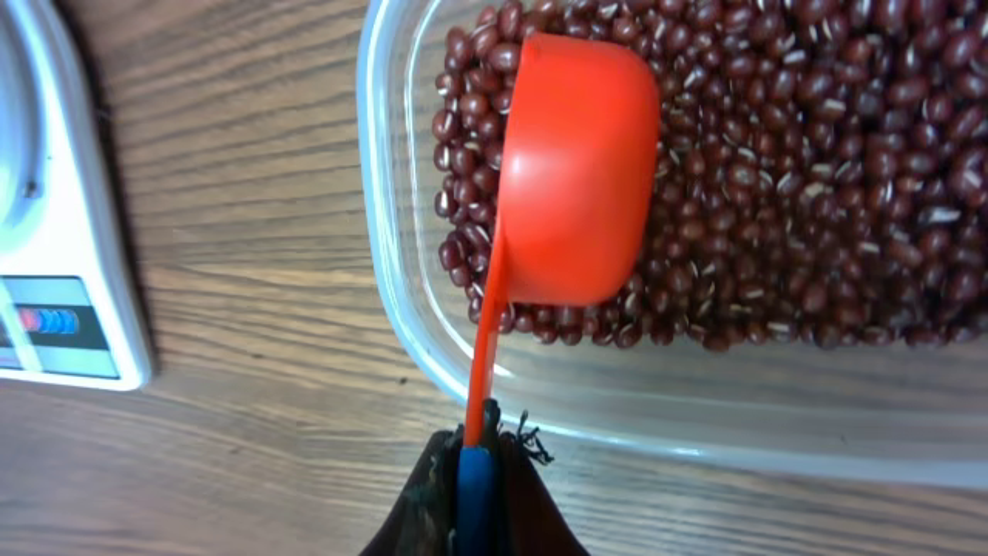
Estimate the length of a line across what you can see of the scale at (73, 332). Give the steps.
Physical span: about 16.5 cm
Edges: (76, 51), (76, 385)
Span in the image = 385 - 51 = 334 px
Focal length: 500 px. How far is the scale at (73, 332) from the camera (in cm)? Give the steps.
Depth = focal length * physical span / span in the image = 500 * 16.5 / 334 = 24.7 cm
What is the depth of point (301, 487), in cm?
24.3
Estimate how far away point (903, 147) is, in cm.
11.2
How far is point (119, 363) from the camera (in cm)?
24.2
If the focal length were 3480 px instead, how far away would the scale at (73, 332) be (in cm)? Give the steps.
Depth = focal length * physical span / span in the image = 3480 * 16.5 / 334 = 171.9 cm
